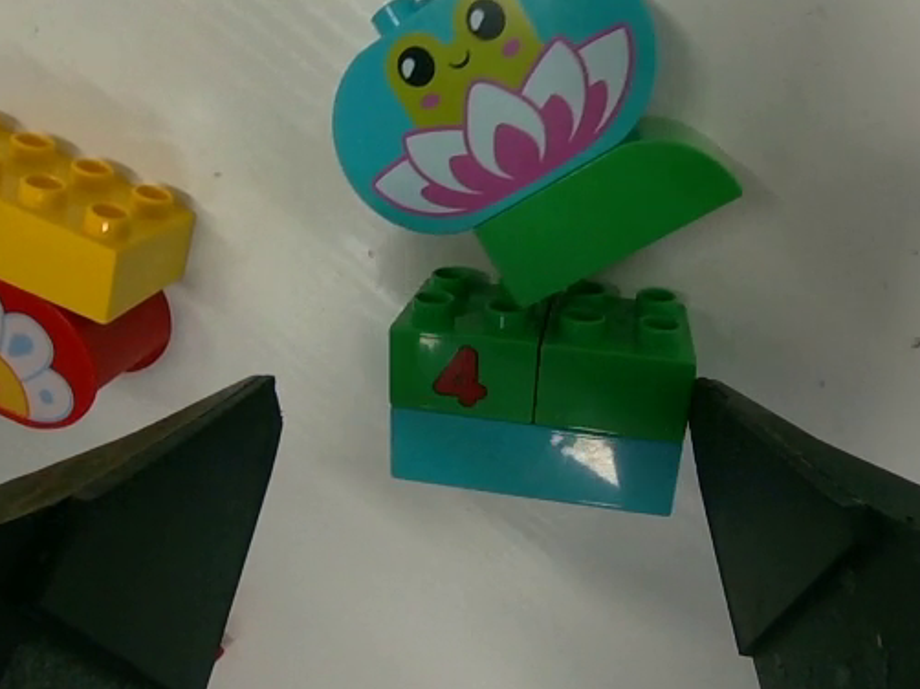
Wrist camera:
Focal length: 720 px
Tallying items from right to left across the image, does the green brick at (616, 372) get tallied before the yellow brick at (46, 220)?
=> yes
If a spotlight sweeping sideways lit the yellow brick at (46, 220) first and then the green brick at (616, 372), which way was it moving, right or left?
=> right
